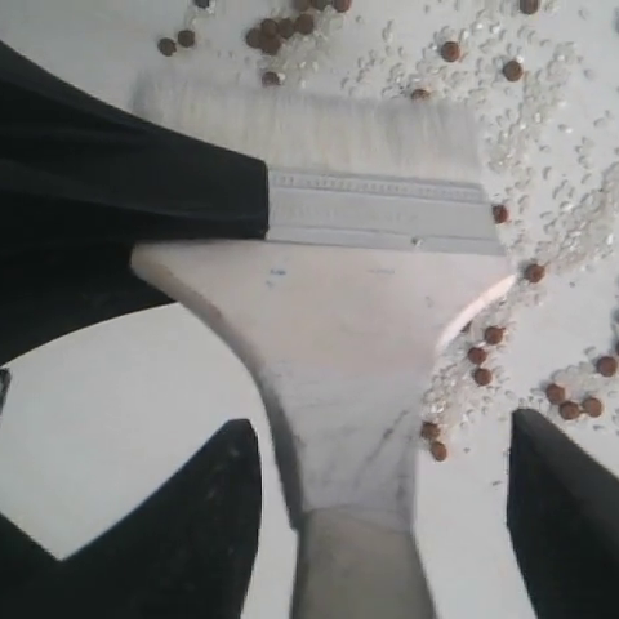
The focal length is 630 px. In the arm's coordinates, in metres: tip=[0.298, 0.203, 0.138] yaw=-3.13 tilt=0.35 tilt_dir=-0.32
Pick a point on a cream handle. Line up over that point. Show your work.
Cream handle: pixel (348, 335)
Spot straight below the gripper: (379, 463)
Offset right in the picture ≈ -0.011 m
Offset up in the picture ≈ 0.020 m
Picture right, in the arm's axes = (cos(yaw), sin(yaw)) = (cos(-3.13), sin(-3.13)) = (-1.000, -0.012)
Picture up, in the arm's axes = (-sin(yaw), cos(yaw)) = (0.012, -1.000)
Move = offset right · picture right + offset up · picture up = -0.011 · (-1.000, -0.012) + 0.020 · (0.012, -1.000) = (0.011, -0.020) m
Goal = tip + move = (0.298, 0.203) + (0.011, -0.020) = (0.309, 0.183) m
Distance to move = √(0.011² + (-0.020)²) = 0.023 m
Lined up before the move (within 0.02 m)? 0.023 ≥ 0.02, so no
